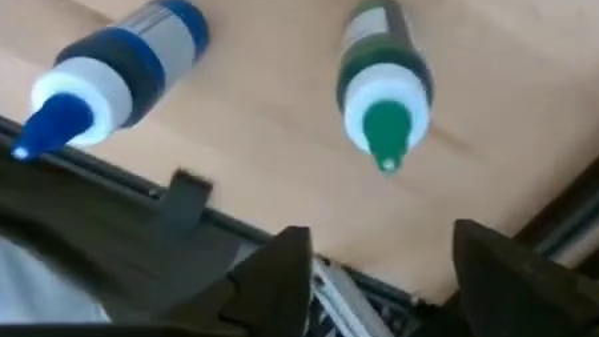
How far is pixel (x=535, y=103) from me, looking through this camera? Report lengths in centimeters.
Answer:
~22.7 cm.
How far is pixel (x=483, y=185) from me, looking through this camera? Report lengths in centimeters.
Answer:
~26.0 cm.
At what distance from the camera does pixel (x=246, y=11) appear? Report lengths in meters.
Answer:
~0.221 m.
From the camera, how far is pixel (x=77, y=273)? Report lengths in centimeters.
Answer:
~32.0 cm.
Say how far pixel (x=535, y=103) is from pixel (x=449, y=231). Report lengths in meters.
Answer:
~0.102 m.
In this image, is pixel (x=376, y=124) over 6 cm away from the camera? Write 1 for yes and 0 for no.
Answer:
1
